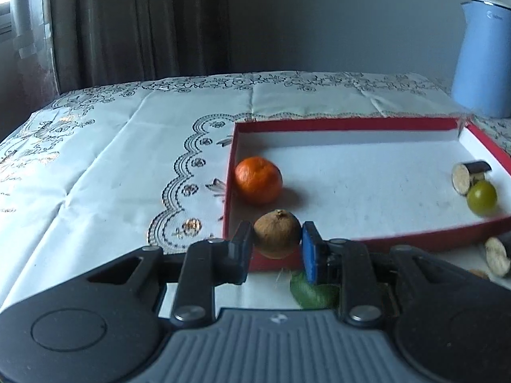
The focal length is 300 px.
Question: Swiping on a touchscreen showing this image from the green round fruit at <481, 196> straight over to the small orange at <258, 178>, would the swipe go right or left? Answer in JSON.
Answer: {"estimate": "left"}

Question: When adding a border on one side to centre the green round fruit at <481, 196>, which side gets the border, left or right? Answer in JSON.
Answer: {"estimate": "right"}

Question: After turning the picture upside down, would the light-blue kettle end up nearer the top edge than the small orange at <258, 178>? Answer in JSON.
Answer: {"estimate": "no"}

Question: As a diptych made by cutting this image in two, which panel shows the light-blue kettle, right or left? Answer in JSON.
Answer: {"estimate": "right"}

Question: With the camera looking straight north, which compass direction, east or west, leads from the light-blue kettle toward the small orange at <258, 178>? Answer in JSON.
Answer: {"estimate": "west"}

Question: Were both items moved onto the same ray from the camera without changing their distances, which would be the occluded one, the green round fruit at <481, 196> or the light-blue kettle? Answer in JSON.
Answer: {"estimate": "the light-blue kettle"}

